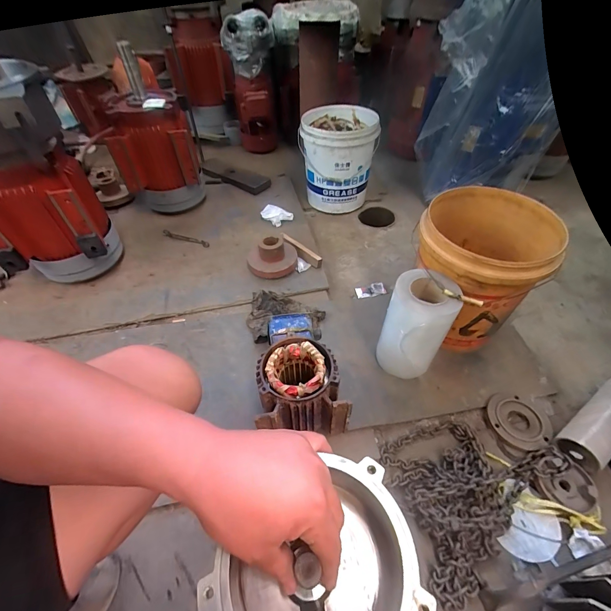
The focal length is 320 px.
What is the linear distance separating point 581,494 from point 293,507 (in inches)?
27.92

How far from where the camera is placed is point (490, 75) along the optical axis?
2.922 ft

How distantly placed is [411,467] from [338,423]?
201 mm

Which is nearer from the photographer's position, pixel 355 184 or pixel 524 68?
pixel 524 68

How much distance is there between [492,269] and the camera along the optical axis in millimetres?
625

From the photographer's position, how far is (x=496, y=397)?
0.77 metres

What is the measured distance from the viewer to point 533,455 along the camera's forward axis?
2.231 ft

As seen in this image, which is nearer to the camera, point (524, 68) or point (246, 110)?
point (524, 68)

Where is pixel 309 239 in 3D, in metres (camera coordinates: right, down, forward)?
(0.013, -0.248, 1.200)

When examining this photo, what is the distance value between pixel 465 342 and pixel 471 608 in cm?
52.6

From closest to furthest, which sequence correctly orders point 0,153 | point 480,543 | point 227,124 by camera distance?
point 480,543, point 0,153, point 227,124

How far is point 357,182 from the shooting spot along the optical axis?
1200mm

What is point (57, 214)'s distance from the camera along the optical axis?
34.45 inches

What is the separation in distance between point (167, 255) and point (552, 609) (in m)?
1.30

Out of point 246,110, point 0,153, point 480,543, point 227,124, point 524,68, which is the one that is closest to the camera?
point 480,543

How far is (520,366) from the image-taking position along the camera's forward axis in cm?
83.6

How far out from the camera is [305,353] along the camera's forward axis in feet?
2.15

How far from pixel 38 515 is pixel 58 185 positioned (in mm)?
848

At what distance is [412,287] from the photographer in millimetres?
732

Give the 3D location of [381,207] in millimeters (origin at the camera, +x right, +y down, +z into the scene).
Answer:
(317, -406, 1335)

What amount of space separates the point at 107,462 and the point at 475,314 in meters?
0.74

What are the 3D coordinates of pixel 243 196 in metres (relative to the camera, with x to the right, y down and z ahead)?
(-0.271, -0.481, 1.412)
